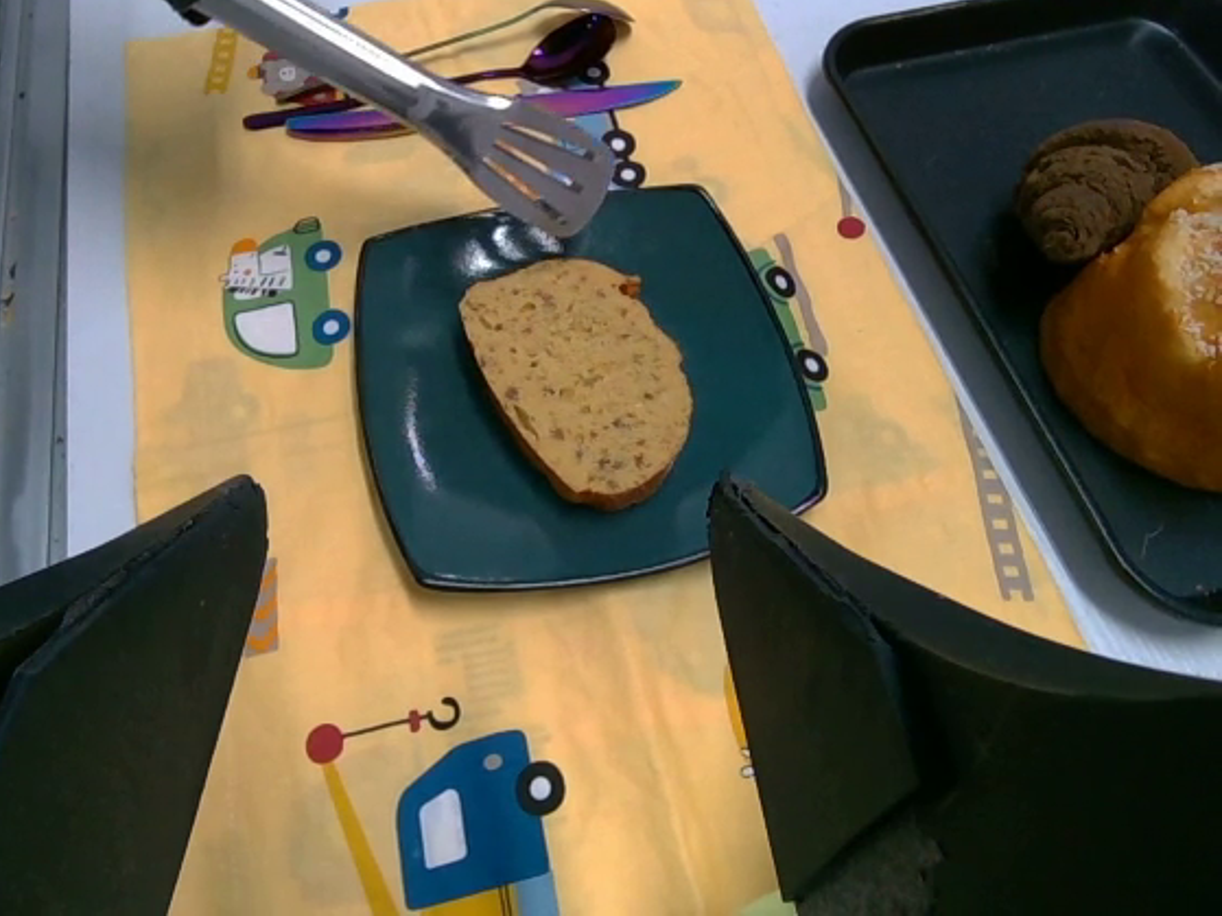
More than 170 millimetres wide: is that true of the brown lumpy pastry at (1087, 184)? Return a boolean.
False
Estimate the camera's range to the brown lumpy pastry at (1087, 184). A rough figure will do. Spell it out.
Three hundred sixty-nine millimetres.
